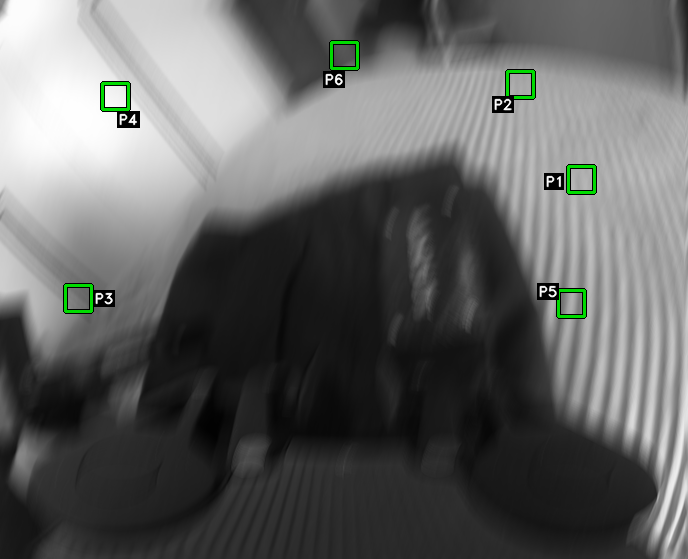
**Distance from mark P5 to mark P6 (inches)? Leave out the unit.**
117.4

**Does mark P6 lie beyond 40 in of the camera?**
yep

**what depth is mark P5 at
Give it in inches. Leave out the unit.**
8.2

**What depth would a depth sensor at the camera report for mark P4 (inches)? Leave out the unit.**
37.0

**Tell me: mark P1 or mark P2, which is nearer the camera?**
mark P1

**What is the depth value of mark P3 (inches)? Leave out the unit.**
45.2

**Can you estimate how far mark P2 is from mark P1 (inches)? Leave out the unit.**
10.4

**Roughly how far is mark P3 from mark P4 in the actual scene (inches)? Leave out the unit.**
37.1

